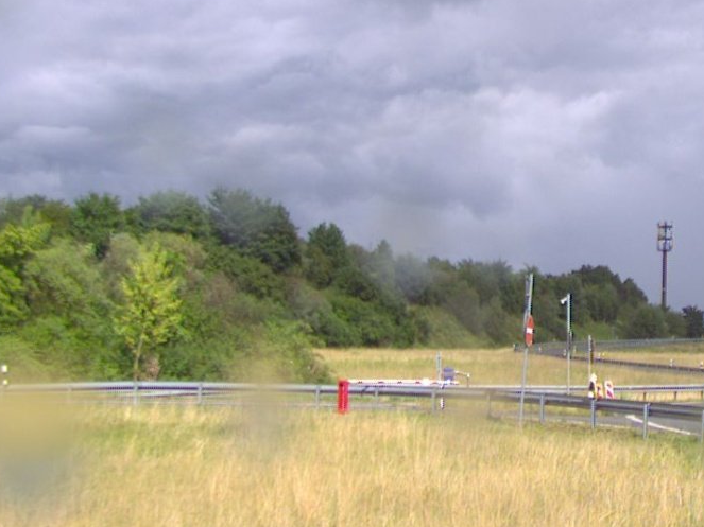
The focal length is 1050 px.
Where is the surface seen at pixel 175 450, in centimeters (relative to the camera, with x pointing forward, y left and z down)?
(2451, 391, 412)

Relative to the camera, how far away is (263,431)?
2667 cm

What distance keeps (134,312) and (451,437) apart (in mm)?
30125

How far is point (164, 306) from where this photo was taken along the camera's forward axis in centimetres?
5087

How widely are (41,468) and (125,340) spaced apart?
33056mm

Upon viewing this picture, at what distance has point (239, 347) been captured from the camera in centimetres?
5610

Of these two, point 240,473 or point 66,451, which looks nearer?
point 240,473

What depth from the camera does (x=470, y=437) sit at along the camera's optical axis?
2352 cm

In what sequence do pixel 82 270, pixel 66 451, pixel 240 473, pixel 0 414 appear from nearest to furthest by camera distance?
1. pixel 240 473
2. pixel 66 451
3. pixel 0 414
4. pixel 82 270

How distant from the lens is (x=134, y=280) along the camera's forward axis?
5112cm

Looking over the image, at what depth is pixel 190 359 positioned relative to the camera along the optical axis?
53699 millimetres

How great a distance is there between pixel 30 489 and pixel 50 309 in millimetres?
36389

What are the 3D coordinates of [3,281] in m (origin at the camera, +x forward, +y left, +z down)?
(53.93, 16.32, 1.05)

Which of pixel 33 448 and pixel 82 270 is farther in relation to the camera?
pixel 82 270

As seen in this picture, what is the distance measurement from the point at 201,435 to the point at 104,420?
3.33 metres

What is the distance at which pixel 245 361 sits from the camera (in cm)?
5405

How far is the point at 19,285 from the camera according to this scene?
176 ft

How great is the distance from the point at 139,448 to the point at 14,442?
359cm

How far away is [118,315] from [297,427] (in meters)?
30.0

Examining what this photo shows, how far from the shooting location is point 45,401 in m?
34.1

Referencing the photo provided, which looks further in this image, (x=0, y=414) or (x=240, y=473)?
(x=0, y=414)

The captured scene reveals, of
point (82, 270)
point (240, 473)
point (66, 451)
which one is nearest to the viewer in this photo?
point (240, 473)

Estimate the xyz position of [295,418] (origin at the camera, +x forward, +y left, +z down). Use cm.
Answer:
(2805, 142, 394)
